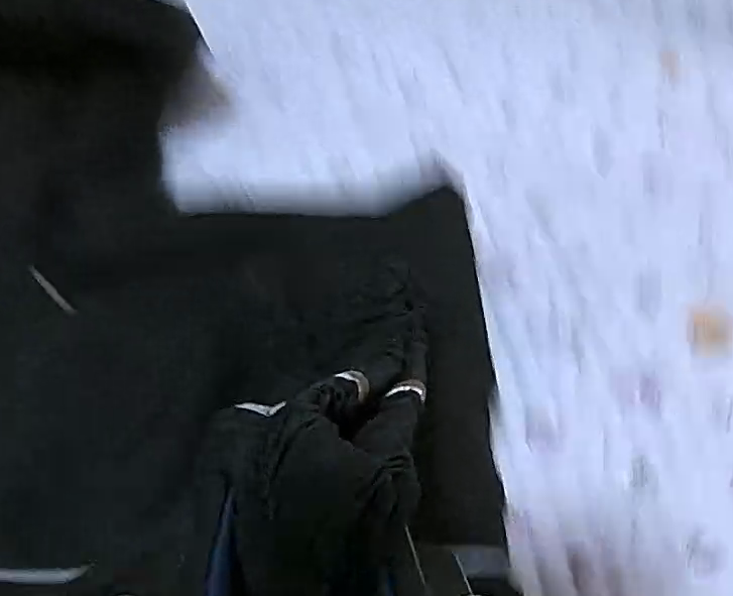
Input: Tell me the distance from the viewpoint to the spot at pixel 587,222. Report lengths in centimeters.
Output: about 27.2 cm
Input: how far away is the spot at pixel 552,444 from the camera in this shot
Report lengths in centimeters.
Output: about 20.6 cm
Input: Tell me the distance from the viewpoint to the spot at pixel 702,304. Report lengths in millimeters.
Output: about 231 mm
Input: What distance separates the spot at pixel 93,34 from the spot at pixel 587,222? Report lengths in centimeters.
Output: about 28.8 cm
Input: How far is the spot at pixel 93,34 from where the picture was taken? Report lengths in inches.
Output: about 12.6 in
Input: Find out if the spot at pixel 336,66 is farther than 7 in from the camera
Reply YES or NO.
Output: YES
